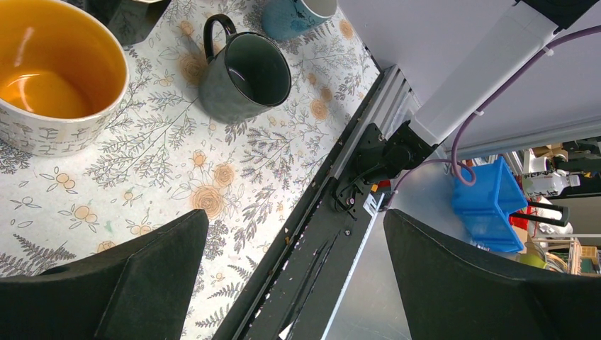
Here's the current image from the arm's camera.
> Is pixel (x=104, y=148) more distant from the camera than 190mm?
Yes
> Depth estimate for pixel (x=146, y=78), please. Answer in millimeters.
Looks like 350mm.
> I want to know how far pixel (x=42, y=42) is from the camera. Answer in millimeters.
Pixel (x=42, y=42) sits about 233mm away.
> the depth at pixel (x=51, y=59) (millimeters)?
I'd estimate 258mm.
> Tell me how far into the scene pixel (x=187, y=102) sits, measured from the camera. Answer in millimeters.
It's about 379mm away.
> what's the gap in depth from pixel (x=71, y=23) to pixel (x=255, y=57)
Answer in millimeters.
Estimated 169mm.
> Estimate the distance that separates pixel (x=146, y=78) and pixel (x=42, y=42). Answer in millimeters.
Roughly 119mm.
